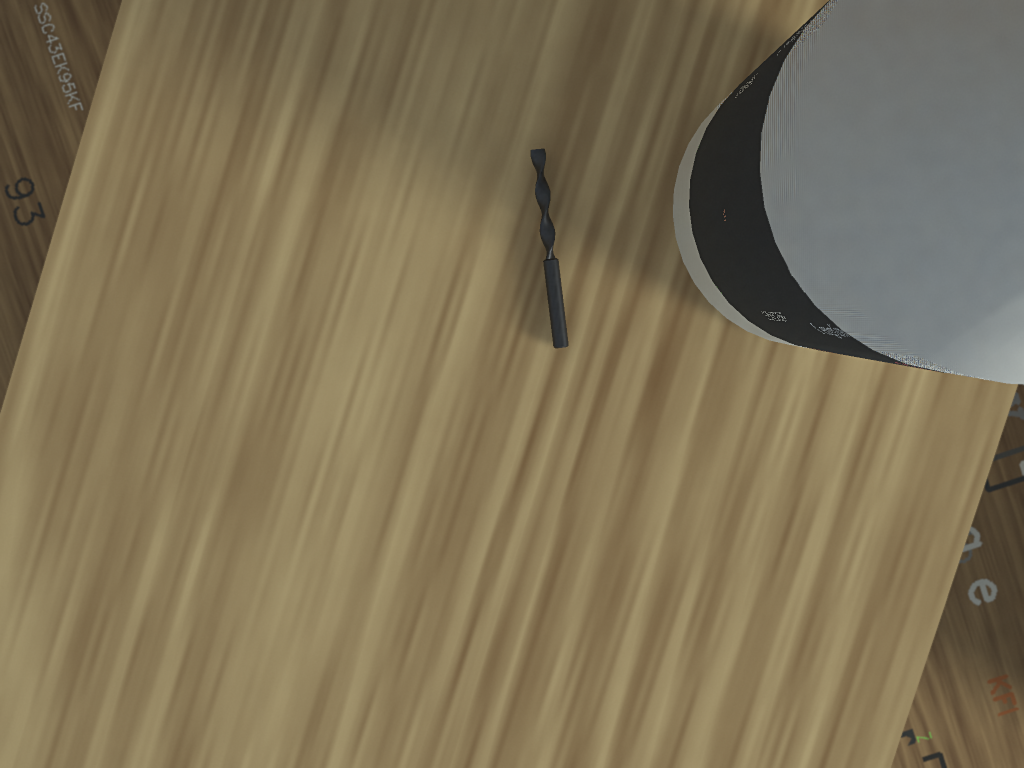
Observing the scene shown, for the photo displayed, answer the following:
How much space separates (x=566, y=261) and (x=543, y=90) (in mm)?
47

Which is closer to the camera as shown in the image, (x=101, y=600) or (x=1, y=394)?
(x=101, y=600)

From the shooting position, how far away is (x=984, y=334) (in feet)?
0.742

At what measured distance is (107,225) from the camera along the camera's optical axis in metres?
0.424

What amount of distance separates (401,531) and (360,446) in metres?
0.026

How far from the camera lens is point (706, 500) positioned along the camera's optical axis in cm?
42.8

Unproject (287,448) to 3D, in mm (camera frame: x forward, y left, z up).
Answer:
(427, 62, -18)

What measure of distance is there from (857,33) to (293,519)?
0.808 feet

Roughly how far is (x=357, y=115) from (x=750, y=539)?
0.522 ft

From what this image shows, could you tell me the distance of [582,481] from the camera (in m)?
0.428

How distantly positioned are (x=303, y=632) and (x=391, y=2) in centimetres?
17.5

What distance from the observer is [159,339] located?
16.75 inches

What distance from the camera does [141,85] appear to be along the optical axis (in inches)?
16.60

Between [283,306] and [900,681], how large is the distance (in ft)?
0.658

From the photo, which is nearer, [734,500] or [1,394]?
[734,500]

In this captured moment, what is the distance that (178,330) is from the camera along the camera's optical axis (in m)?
0.425

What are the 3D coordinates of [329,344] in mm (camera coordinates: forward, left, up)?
(426, 50, 11)

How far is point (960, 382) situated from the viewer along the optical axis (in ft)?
1.397

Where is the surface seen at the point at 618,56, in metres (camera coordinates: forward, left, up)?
(0.421, -0.029, 0.089)

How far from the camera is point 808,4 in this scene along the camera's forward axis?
0.420m
